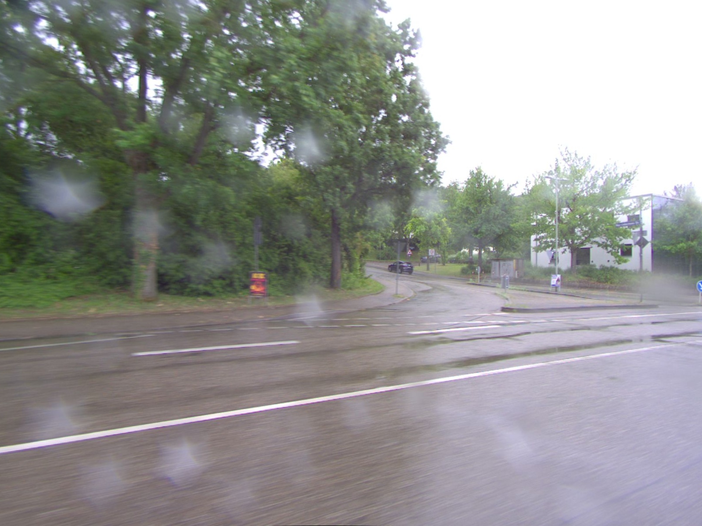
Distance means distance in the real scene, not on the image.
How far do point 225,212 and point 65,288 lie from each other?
258 inches

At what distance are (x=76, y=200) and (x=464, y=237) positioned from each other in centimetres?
4482

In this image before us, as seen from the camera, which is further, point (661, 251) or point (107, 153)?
point (661, 251)

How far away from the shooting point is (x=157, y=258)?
16.3 m

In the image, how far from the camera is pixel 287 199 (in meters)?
25.0

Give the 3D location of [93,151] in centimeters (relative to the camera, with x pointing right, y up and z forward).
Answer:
(-1171, 485, 1907)

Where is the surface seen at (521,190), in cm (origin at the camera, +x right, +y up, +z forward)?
(1775, 726, 4635)

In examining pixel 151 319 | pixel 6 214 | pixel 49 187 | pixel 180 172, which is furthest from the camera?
pixel 49 187

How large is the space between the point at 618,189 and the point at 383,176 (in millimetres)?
30292

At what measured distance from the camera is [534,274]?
156ft

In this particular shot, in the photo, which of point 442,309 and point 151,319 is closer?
point 151,319

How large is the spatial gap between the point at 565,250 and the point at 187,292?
167 feet

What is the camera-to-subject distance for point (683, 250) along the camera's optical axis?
142 ft

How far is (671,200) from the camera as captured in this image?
44260 mm

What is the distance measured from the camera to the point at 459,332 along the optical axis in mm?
9994

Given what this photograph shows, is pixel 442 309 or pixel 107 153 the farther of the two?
pixel 107 153

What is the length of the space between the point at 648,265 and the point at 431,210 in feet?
85.2

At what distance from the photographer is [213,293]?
17350 millimetres

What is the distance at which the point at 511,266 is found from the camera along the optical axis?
50.1 m

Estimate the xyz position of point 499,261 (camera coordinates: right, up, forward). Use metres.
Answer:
(17.34, 0.15, 51.58)

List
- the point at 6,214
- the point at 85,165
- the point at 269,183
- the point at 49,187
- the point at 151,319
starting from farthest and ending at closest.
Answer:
the point at 269,183
the point at 85,165
the point at 49,187
the point at 6,214
the point at 151,319

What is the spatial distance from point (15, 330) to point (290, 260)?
13328mm

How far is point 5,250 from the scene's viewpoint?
14.0 m
